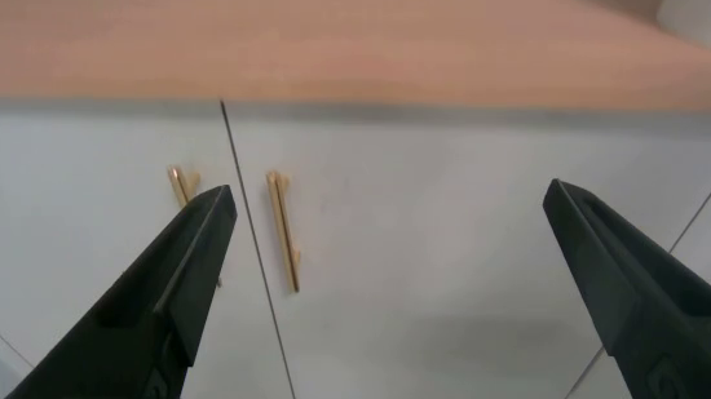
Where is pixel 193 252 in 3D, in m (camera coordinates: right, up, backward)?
(-0.038, -0.012, -0.097)

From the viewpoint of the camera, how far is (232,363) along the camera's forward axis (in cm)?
65.0

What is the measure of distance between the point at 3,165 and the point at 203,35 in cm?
24.8

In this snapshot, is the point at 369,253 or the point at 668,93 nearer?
the point at 668,93

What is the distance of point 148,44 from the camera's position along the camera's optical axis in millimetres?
280

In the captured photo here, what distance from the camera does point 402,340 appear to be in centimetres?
56.7

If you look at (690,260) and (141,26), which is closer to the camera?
(141,26)

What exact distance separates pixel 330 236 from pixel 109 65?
0.233 m

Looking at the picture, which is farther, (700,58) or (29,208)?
(29,208)

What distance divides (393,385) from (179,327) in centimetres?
67.4

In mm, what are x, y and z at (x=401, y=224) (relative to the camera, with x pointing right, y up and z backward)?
(44, -24, -400)

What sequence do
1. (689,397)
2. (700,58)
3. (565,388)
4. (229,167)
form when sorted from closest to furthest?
(689,397) → (700,58) → (229,167) → (565,388)

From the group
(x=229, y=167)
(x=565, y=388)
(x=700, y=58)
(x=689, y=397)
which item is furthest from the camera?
(x=565, y=388)

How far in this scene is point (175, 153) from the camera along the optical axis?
1.157ft

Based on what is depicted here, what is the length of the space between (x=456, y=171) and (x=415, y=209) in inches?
2.22

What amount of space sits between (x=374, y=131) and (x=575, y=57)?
0.478 feet

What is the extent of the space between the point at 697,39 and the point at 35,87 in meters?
0.483

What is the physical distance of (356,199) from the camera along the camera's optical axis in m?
0.379

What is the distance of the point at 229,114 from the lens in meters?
0.322

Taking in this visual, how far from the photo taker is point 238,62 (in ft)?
0.932

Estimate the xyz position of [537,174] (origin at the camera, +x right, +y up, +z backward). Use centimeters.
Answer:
(15.3, 2.1, -35.0)

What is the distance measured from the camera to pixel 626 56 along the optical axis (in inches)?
10.69

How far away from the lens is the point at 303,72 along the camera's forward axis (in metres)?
0.285
